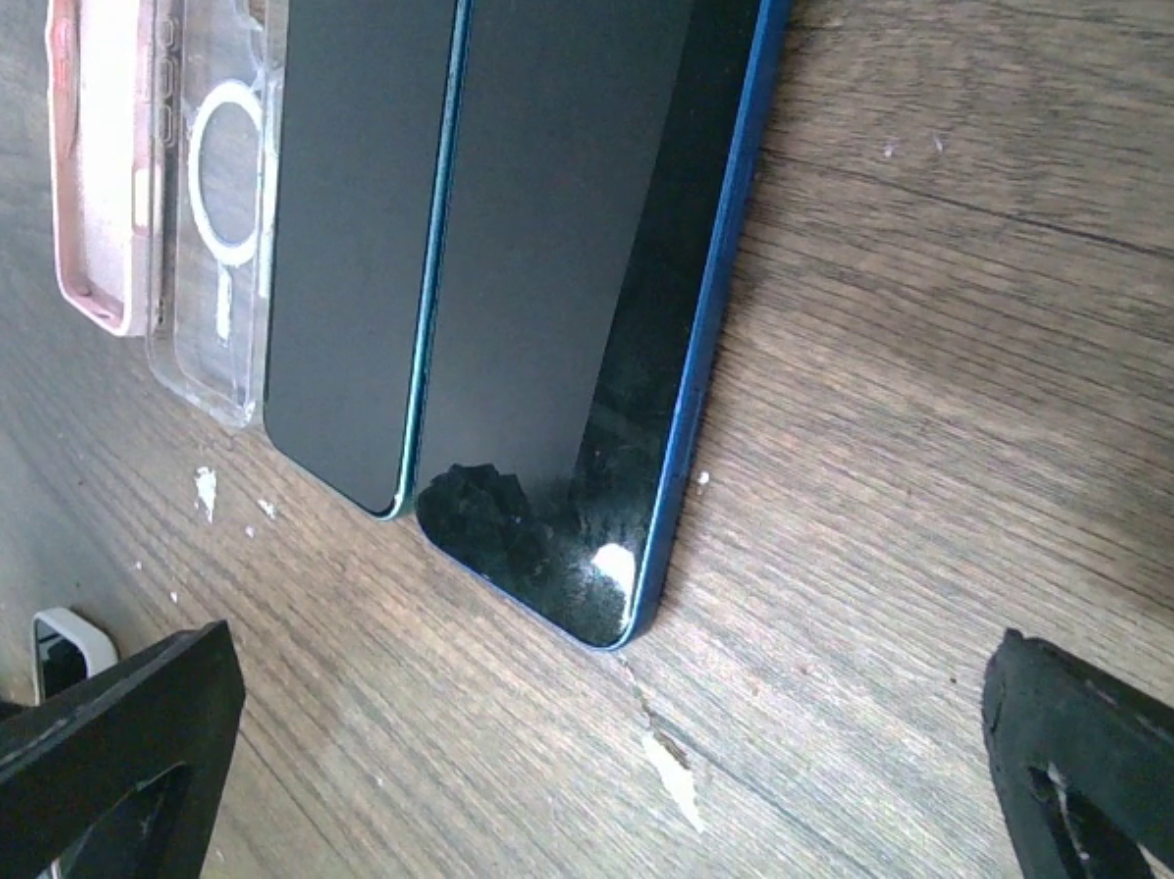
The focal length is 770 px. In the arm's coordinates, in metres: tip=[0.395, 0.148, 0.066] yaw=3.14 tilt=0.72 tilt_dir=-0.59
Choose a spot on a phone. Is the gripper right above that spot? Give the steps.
Phone: pixel (625, 53)
Going straight down, the gripper lands at: (797, 585)
Offset right in the image ~ -0.027 m
Offset up in the image ~ 0.095 m
Image right, in the arm's axes = (cos(yaw), sin(yaw)) = (cos(3.14), sin(3.14)) = (-1.000, 0.002)
Image up, in the arm's axes = (-sin(yaw), cos(yaw)) = (-0.002, -1.000)
Move = offset right * image right + offset up * image up = -0.027 * (-1.000, 0.002) + 0.095 * (-0.002, -1.000) = (0.027, -0.095) m
Target = tip + move = (0.395, 0.148) + (0.027, -0.095) = (0.422, 0.053) m
Distance to move = sqrt(0.027**2 + (-0.095)**2) = 0.099 m
Lined up (within 0.02 m)? 0.099 >= 0.02, so no
